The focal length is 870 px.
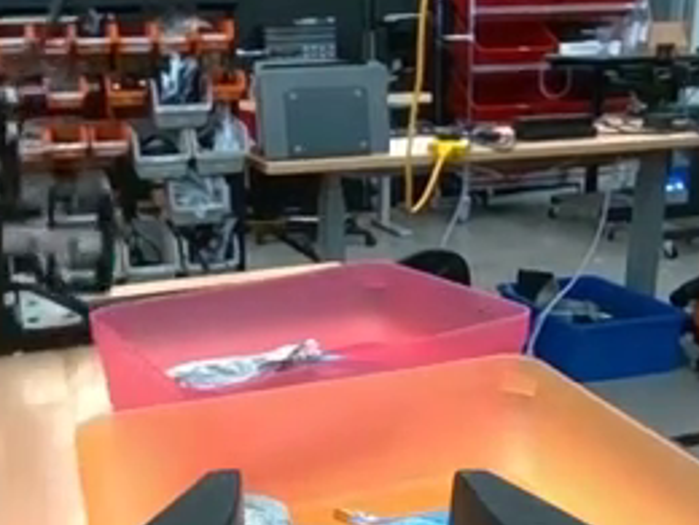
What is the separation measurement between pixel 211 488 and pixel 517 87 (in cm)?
370.0

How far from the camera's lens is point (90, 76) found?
2.229 meters

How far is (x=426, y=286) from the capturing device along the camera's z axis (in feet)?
2.121

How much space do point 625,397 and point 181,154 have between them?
1.480 m

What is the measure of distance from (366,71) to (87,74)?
28.94 inches

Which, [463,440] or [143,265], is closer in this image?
[463,440]

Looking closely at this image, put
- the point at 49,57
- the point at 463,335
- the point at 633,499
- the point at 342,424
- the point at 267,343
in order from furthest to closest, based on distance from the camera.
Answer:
1. the point at 49,57
2. the point at 267,343
3. the point at 463,335
4. the point at 342,424
5. the point at 633,499

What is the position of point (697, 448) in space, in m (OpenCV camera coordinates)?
(0.900, 0.487, 2.322)

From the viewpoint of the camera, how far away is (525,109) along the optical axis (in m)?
3.631

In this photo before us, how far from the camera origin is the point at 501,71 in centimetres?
362.3

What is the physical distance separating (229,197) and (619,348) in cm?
133.5

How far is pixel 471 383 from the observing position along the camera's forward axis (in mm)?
497

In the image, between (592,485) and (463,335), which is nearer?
(592,485)

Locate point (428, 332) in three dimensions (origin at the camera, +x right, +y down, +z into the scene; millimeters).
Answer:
(56, 51, 637)

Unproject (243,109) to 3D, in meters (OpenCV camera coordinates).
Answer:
(-0.295, -0.413, 2.420)

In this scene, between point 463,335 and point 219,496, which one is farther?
point 463,335

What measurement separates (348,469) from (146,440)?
0.115m

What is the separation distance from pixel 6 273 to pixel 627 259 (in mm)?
3135

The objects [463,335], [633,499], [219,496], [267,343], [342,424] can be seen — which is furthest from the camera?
[267,343]

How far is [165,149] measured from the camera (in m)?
2.275

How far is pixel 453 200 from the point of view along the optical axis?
12.504ft

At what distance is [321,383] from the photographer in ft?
1.546

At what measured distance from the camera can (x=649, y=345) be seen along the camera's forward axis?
2.859m
